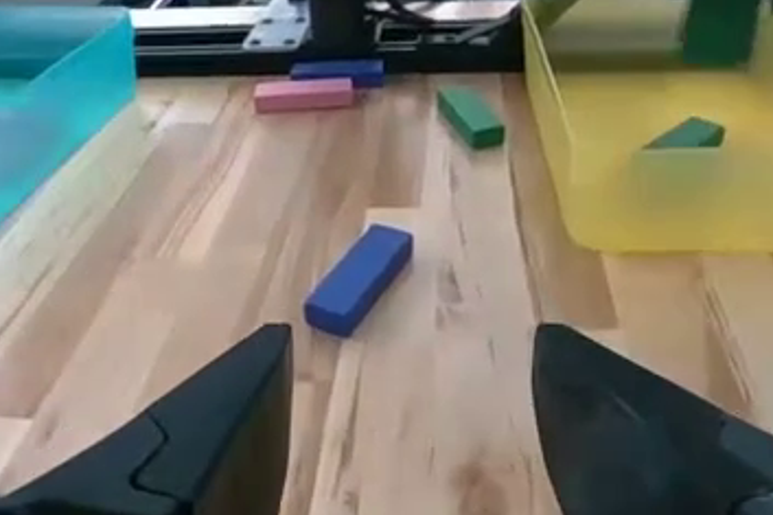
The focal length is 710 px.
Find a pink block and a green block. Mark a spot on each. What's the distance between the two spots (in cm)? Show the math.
Pink block: pixel (294, 95), depth ≈ 54.8 cm
Green block: pixel (474, 121), depth ≈ 49.1 cm
Difference in the image plane ≈ 13.2 cm
Depth difference = 54.8 − 49.1 = 5.7 cm
Straight-line distance = √(difference in the image plane² + depth difference²) = √(13.2² + 5.7²) = 14.4 cm
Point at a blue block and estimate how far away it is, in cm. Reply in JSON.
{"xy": [347, 292], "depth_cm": 34.9}
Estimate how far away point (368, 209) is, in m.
0.43
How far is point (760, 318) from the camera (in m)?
0.34
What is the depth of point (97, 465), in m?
0.06
